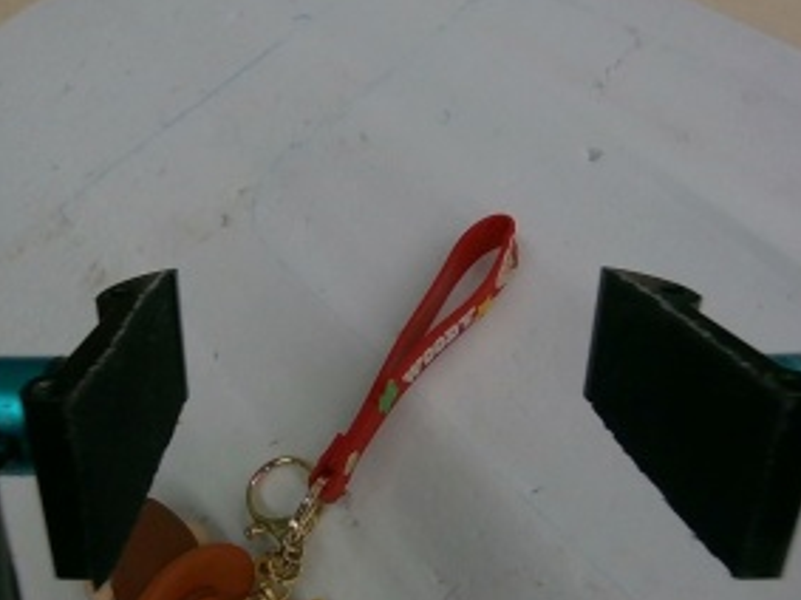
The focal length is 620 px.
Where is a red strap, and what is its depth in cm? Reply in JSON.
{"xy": [425, 341], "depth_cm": 19.1}
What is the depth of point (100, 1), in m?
0.323
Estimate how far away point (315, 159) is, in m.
0.250
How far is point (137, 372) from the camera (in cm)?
8.6
